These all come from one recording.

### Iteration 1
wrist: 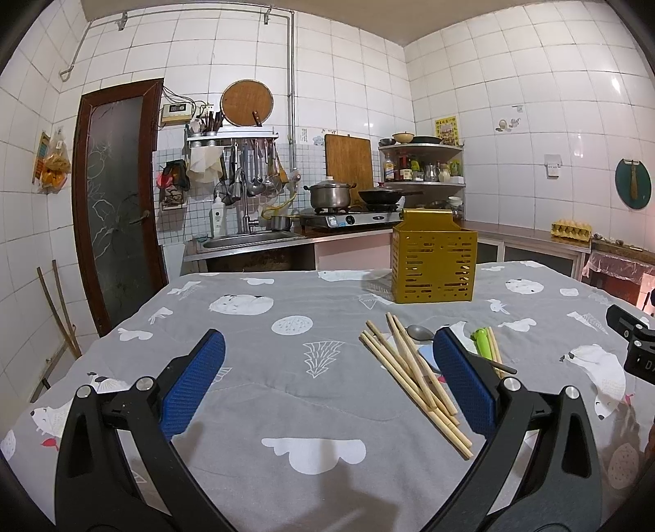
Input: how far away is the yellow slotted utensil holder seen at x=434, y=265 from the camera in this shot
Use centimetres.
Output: About 41.8 cm
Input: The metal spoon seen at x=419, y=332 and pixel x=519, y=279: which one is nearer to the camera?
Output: The metal spoon seen at x=419, y=332
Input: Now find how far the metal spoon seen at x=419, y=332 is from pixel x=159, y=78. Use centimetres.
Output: About 194.5 cm

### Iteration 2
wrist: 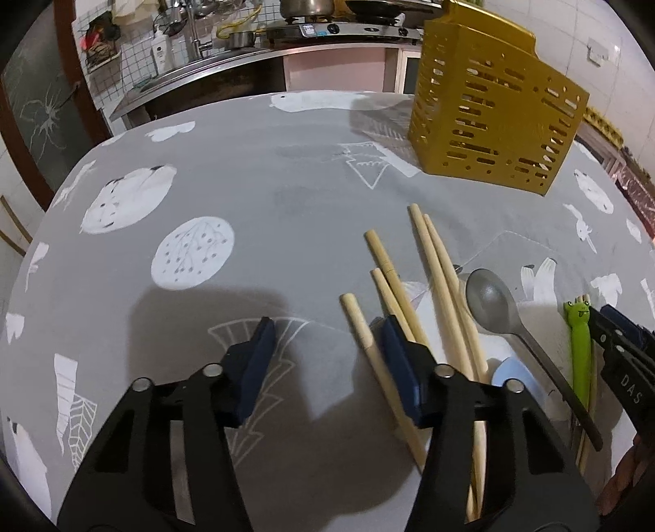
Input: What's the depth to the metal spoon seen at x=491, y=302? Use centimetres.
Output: About 11.6 cm
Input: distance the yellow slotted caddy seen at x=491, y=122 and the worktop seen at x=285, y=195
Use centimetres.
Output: About 17.2 cm
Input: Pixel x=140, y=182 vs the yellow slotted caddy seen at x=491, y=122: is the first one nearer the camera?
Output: No
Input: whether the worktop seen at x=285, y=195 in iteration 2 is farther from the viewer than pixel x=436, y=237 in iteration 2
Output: Yes
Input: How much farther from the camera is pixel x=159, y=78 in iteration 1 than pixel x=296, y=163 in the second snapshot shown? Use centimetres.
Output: 86.2 cm
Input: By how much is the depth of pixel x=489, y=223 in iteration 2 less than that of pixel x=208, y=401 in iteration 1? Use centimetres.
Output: 4.0 cm
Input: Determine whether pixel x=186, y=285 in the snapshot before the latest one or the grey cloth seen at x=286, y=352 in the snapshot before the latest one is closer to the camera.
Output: The grey cloth seen at x=286, y=352 in the snapshot before the latest one
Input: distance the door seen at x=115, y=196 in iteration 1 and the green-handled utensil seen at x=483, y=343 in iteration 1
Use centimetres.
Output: About 182.6 cm
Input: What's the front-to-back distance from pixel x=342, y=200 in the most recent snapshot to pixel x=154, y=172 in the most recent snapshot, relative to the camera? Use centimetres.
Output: About 3.1 cm
